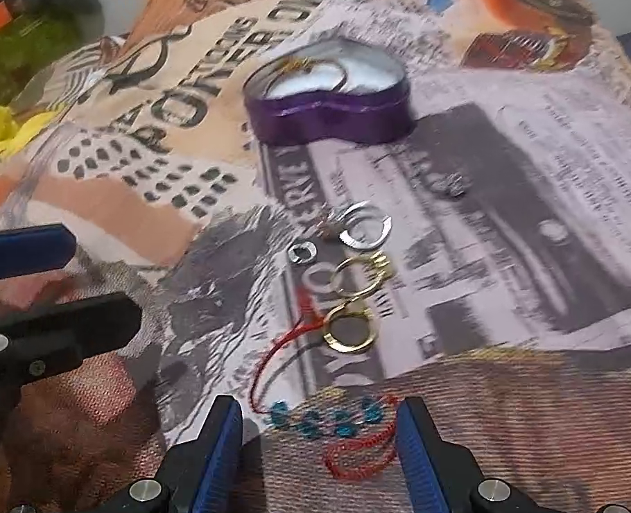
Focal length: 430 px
Check whether the tin at (327, 102) lies at a greater depth than point (485, 175). Reply YES or NO.
YES
Please report how much more distance separates the camera from point (49, 168) than from point (555, 373). Roughly is fine.
Approx. 102 millimetres
Please tell me the depth of point (570, 114) as seen from the camera. Roughly is fine.
Approx. 234 millimetres
Could you estimate how far point (64, 44) is from the camera? Roughly is fine.
Approx. 1394 millimetres
Work out how far point (315, 141) is from the camera's viewpoint. Roughly is fine.
Approx. 251 millimetres
How much distance separates the camera from point (473, 130)? Roughly is fine.
Approx. 231 millimetres
